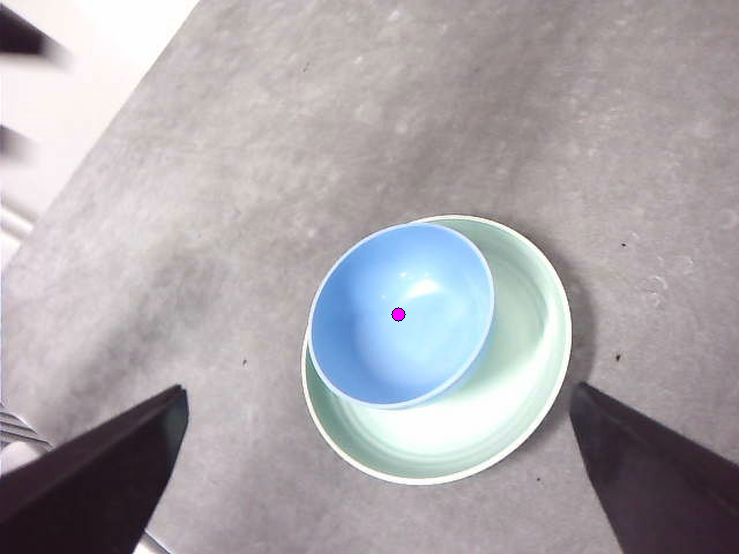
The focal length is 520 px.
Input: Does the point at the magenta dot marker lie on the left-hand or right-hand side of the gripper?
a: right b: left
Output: a: right
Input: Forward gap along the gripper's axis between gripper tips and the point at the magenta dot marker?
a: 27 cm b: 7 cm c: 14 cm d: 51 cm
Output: a: 27 cm
